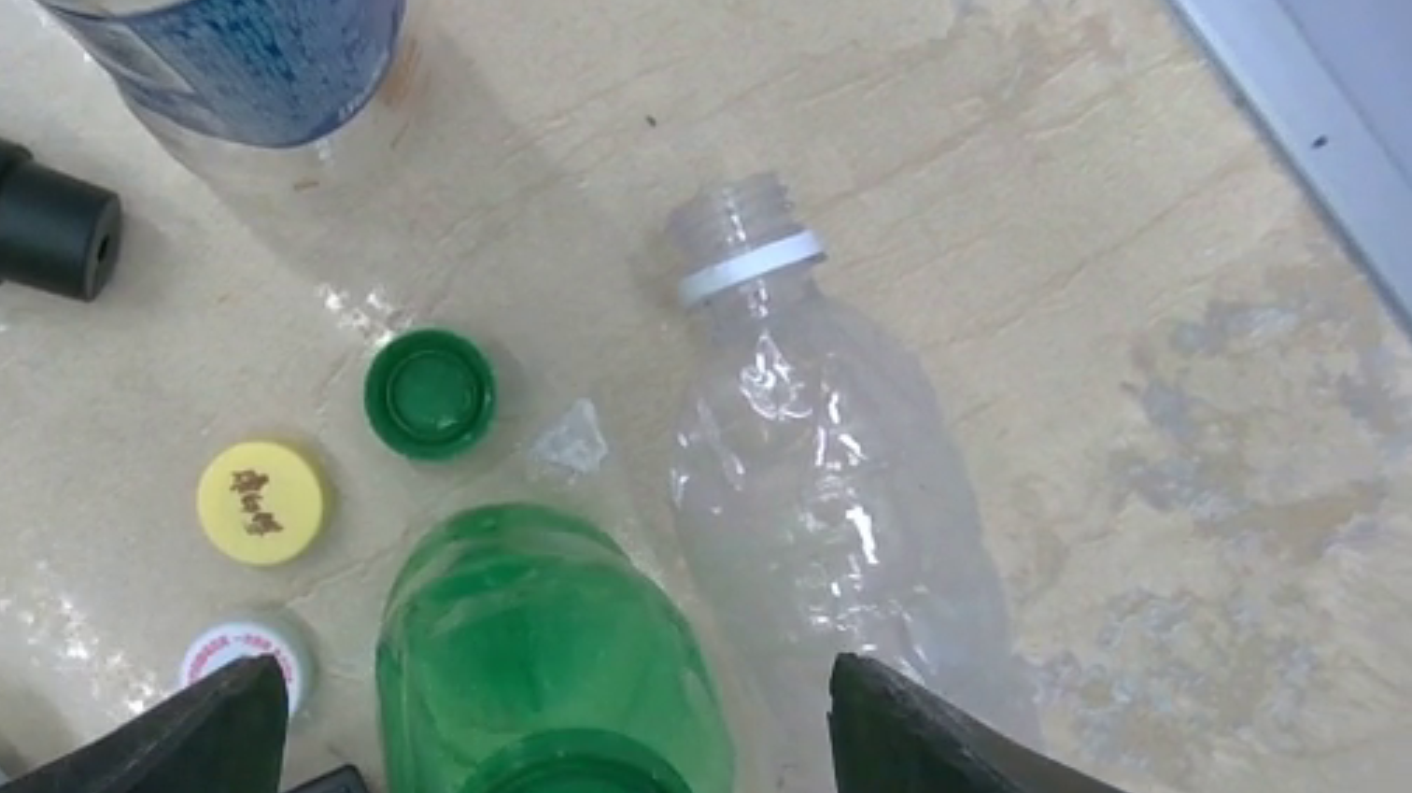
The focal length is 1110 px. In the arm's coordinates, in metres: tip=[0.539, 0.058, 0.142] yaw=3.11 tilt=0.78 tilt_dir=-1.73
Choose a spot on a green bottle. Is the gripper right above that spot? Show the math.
Green bottle: pixel (553, 715)
Spot straight below the gripper: (555, 682)
Gap right in the image ≈ -0.001 m
Gap up in the image ≈ -0.004 m
Image right, in the arm's axes = (cos(yaw), sin(yaw)) = (cos(3.11), sin(3.11)) = (-1.000, 0.032)
Image up, in the arm's axes = (-sin(yaw), cos(yaw)) = (-0.032, -1.000)
Move = gap right × image right + gap up × image up = -0.001 × (-1.000, 0.032) + (-0.004) × (-0.032, -1.000) = (0.001, 0.004) m
Goal = tip + move = (0.539, 0.058) + (0.001, 0.004) = (0.540, 0.062) m
Length of the move = √(0.001² + 0.004²) = 0.004 m
Lined up (within 0.02 m)? 0.004 < 0.02, so yes
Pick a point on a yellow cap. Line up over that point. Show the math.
Yellow cap: pixel (259, 497)
Spot straight below the gripper: (555, 682)
Gap right in the image ≈ -0.056 m
Gap up in the image ≈ 0.018 m
Image right, in the arm's axes = (cos(yaw), sin(yaw)) = (cos(3.11), sin(3.11)) = (-1.000, 0.032)
Image up, in the arm's axes = (-sin(yaw), cos(yaw)) = (-0.032, -1.000)
Move = gap right × image right + gap up × image up = -0.056 × (-1.000, 0.032) + 0.018 × (-0.032, -1.000) = (0.055, -0.020) m
Goal = tip + move = (0.539, 0.058) + (0.055, -0.020) = (0.594, 0.038) m
Length of the move = √(0.055² + (-0.020)²) = 0.059 m
Lined up already (within 0.02 m)? 0.059 ≥ 0.02, so no
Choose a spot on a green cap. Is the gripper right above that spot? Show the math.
Green cap: pixel (427, 393)
Spot straight below the gripper: (555, 682)
Gap right in the image ≈ -0.016 m
Gap up in the image ≈ 0.043 m
Image right, in the arm's axes = (cos(yaw), sin(yaw)) = (cos(3.11), sin(3.11)) = (-1.000, 0.032)
Image up, in the arm's axes = (-sin(yaw), cos(yaw)) = (-0.032, -1.000)
Move = gap right × image right + gap up × image up = -0.016 × (-1.000, 0.032) + 0.043 × (-0.032, -1.000) = (0.015, -0.044) m
Goal = tip + move = (0.539, 0.058) + (0.015, -0.044) = (0.554, 0.014) m
Length of the move = √(0.015² + (-0.044)²) = 0.046 m
Lined up (within 0.02 m)? 0.046 ≥ 0.02, so no
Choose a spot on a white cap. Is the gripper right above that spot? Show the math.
White cap: pixel (253, 631)
Spot straight below the gripper: (555, 682)
Gap right in the image ≈ -0.058 m
Gap up in the image ≈ -0.013 m, ignoring height (the point only appears above the landing spot because of the viewpoint)
Image right, in the arm's axes = (cos(yaw), sin(yaw)) = (cos(3.11), sin(3.11)) = (-1.000, 0.032)
Image up, in the arm's axes = (-sin(yaw), cos(yaw)) = (-0.032, -1.000)
Move = gap right × image right + gap up × image up = -0.058 × (-1.000, 0.032) + (-0.013) × (-0.032, -1.000) = (0.058, 0.011) m
Goal = tip + move = (0.539, 0.058) + (0.058, 0.011) = (0.597, 0.069) m
Length of the move = √(0.058² + 0.011²) = 0.059 m
Lined up (within 0.02 m)? 0.059 ≥ 0.02, so no
